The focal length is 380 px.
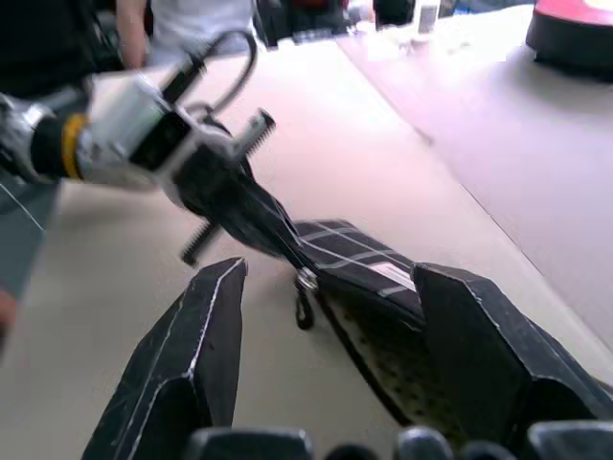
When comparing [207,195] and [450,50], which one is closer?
[207,195]

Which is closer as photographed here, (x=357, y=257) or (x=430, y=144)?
(x=357, y=257)

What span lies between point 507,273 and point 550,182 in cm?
13.1

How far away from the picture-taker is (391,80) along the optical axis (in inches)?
21.21

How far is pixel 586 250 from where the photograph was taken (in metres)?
0.293

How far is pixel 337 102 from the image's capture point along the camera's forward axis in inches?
19.90

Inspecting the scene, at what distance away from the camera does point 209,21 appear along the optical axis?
109.4cm

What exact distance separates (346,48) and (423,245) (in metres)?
0.462

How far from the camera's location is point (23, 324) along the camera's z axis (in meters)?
0.293

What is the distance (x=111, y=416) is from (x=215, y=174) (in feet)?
0.644

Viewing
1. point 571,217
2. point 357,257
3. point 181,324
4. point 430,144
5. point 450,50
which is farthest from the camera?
point 450,50

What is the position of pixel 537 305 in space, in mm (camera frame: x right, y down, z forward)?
(166, 53, 263)

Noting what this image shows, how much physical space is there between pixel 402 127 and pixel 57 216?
0.390 meters

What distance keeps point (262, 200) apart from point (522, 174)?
27.3 cm

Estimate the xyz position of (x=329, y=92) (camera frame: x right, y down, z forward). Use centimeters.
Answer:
(4.0, -19.2, 52.8)

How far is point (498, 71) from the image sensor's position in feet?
1.742

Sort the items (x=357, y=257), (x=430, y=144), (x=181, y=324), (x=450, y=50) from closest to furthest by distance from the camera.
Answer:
(x=181, y=324) → (x=357, y=257) → (x=430, y=144) → (x=450, y=50)

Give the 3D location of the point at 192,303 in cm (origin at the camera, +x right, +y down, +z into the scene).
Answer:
(-2.1, 1.4, 7.2)

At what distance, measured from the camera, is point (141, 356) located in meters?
0.063

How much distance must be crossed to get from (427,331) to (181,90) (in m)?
0.230

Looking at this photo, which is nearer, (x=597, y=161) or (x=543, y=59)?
(x=597, y=161)

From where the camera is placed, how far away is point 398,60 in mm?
586

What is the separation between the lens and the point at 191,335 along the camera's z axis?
6.4 centimetres
